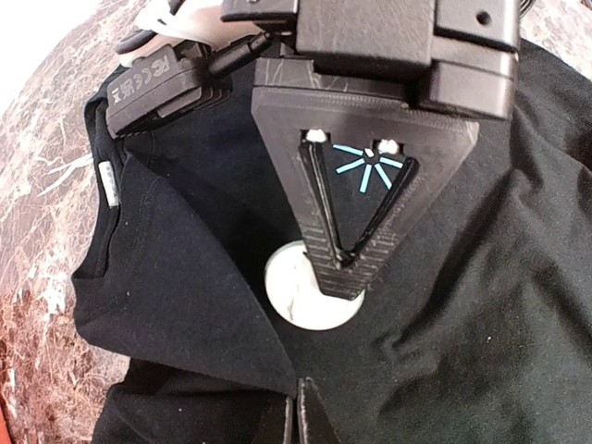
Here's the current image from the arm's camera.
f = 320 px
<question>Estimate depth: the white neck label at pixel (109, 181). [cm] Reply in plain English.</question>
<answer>It's 18.8 cm away.</answer>
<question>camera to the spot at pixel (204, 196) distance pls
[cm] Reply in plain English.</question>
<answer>The camera is 20.3 cm from the spot at pixel (204, 196).</answer>
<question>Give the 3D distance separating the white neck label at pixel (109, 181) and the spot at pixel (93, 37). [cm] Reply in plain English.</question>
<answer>Just about 23.8 cm.</answer>
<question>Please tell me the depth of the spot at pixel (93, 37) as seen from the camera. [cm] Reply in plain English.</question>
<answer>That's 28.1 cm.</answer>
